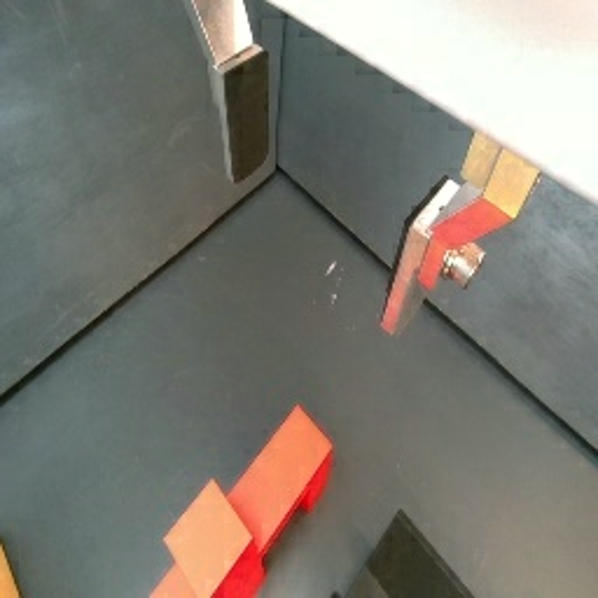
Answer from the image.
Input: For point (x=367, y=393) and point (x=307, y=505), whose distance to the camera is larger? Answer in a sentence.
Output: Of point (x=367, y=393) and point (x=307, y=505), the one farther from the camera is point (x=367, y=393).
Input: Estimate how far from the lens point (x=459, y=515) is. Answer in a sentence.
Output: In camera coordinates, point (x=459, y=515) has a depth of 268 millimeters.
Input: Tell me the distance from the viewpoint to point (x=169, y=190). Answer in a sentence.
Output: In camera coordinates, point (x=169, y=190) has a depth of 370 millimeters.
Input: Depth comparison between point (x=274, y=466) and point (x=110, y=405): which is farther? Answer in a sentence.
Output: When point (x=274, y=466) and point (x=110, y=405) are compared by camera distance, the farther is point (x=110, y=405).
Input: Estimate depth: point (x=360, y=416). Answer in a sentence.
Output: The scene depth at point (x=360, y=416) is 304 millimeters.
